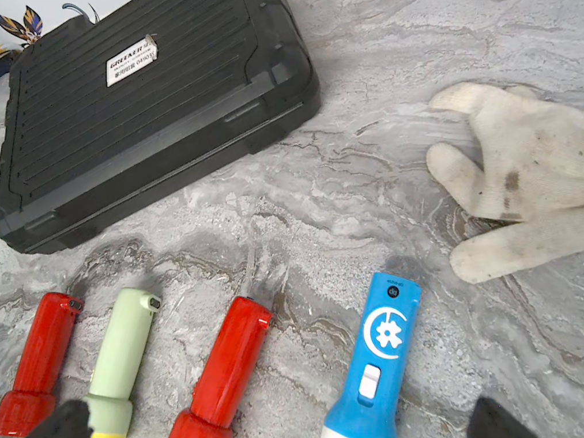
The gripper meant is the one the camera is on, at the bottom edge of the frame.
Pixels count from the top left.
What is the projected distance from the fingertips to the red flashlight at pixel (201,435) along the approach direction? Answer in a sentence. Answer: In the pointing direction, the distance still to close between the jaws and the red flashlight at pixel (201,435) is 11.7 centimetres.
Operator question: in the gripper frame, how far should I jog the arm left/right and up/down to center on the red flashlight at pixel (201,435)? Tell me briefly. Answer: It's 6.0 centimetres to the left and 17.8 centimetres down.
